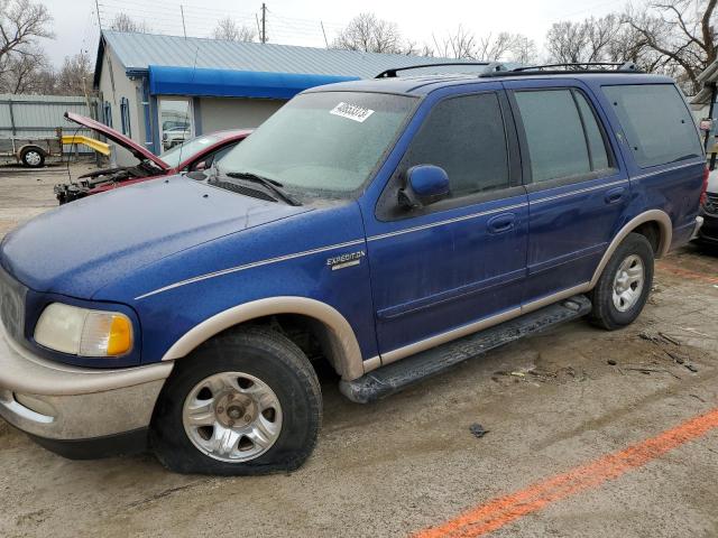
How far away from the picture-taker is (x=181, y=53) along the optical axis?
1942 cm

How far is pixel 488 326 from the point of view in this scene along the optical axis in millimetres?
3697

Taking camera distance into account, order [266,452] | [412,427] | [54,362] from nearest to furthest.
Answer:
[54,362]
[266,452]
[412,427]

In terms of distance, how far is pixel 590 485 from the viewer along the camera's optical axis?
2.84m

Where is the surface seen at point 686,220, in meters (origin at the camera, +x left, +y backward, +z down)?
(-2.80, -4.98, -0.42)

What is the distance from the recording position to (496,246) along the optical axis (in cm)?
346

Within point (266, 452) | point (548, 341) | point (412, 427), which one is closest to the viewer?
point (266, 452)

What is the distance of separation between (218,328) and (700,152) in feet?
14.5

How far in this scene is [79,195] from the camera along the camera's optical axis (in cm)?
652

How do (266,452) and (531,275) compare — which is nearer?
(266,452)

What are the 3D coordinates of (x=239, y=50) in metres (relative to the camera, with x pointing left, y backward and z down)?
(4.39, -21.36, -8.01)

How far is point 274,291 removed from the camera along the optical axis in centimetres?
264

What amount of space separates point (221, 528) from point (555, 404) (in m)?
2.16

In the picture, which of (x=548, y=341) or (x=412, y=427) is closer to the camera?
(x=412, y=427)

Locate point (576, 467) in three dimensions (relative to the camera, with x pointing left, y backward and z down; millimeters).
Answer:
(-1114, -2986, 1022)

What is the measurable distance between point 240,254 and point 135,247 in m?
0.46

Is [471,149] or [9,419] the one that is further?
[471,149]

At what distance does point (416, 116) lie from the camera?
10.5 feet

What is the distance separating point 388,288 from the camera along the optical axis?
3.03 meters

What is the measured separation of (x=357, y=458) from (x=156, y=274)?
1.45m

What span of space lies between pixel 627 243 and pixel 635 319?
849 mm

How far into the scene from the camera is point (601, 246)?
4219 mm

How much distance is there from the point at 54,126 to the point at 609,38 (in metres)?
51.7
